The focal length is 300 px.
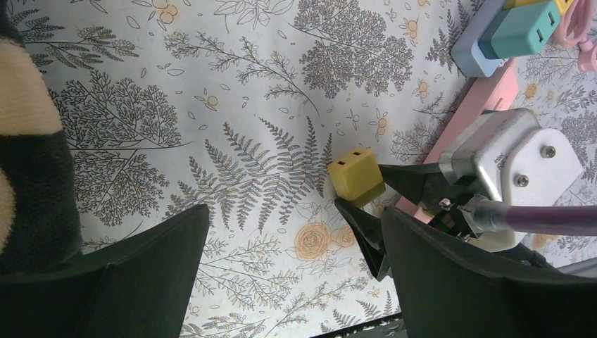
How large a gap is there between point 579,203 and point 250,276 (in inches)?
21.80

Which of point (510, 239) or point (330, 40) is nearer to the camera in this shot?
point (510, 239)

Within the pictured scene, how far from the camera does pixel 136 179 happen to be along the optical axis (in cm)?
22.1

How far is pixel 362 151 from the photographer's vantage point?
276 millimetres

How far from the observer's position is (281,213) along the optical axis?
276 millimetres

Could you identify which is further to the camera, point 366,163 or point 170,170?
point 366,163

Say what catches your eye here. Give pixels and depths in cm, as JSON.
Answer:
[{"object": "black cushion", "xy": [32, 176], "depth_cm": 11.9}]

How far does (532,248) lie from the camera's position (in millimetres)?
469

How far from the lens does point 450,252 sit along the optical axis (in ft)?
0.285

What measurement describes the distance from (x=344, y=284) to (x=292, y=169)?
0.483 ft

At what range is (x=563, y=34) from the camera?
1.175 ft

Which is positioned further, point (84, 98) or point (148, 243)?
point (84, 98)

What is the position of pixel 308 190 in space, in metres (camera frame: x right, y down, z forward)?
(0.008, 0.017, 0.282)

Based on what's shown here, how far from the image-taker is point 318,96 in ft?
0.870

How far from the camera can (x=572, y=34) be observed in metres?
0.372

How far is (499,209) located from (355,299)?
0.235 metres

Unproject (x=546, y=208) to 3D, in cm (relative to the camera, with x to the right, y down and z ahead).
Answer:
(10.3, 1.5, 12.5)

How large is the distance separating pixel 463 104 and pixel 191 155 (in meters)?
0.279
